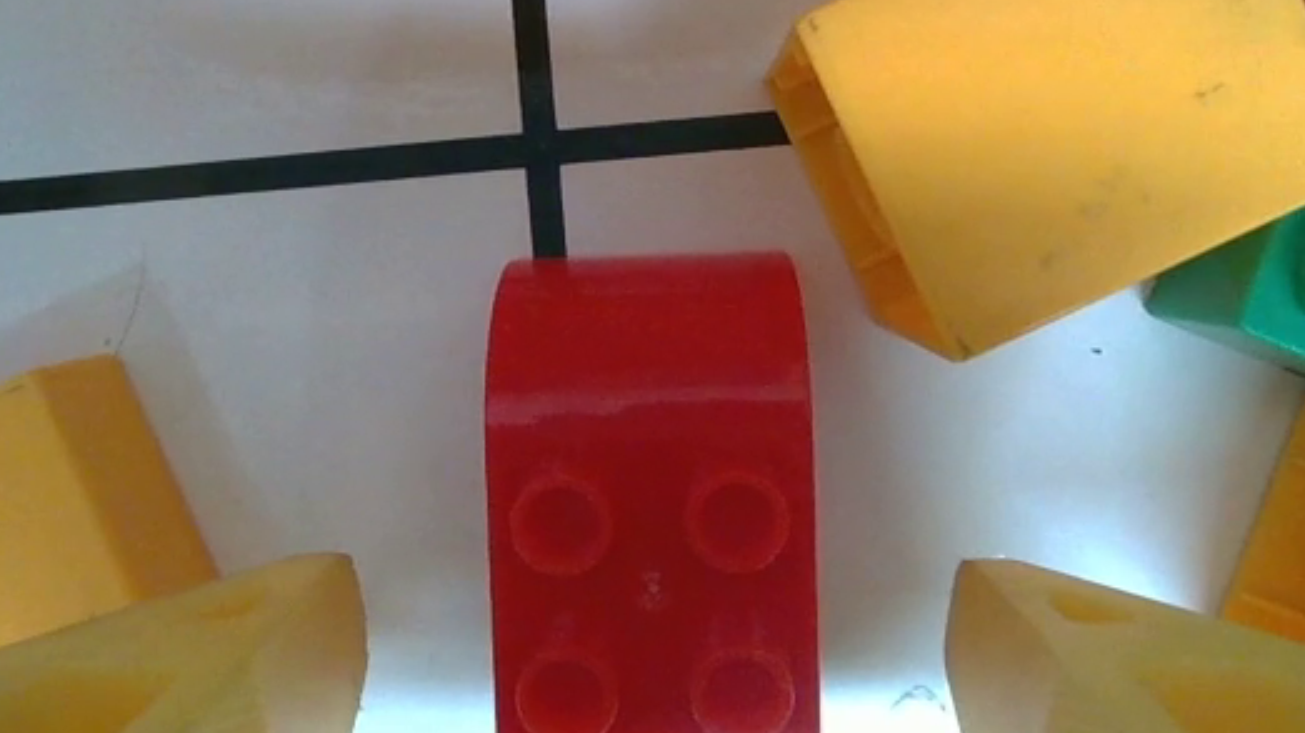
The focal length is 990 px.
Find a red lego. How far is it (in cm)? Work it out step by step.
Position in the image: (648, 384)
Edge pixels: (487, 508), (814, 499)
Size in pixels = √((814 - 487)² + (508 - 499)²) = 327 px
Physical size ≈ 2.8 cm
Distance = focal length · physical size / size in pixels = 990 · 2.8 / 327 = 8.5 cm
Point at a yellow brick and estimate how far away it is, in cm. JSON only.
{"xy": [1091, 91], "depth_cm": 8.0}
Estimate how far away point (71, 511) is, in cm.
10.0
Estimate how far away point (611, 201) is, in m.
0.113
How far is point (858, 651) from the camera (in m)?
0.112
